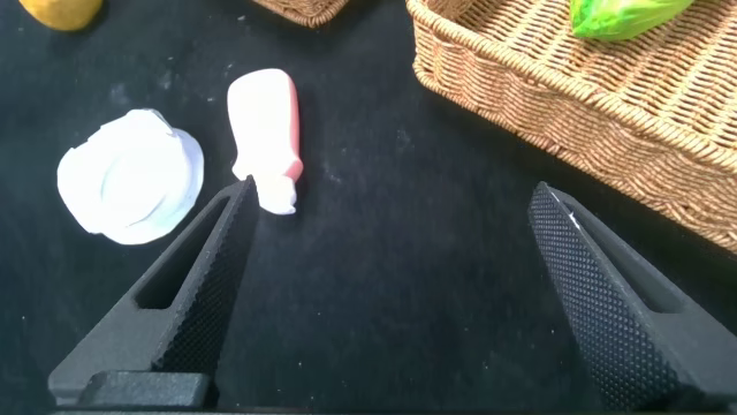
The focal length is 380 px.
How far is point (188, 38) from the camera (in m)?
0.367
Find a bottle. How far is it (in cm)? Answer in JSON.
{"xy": [261, 92], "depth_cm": 28.6}
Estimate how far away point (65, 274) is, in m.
0.296
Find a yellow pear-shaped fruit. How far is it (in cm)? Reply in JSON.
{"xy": [58, 17], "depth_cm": 37.9}
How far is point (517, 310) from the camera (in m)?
0.227
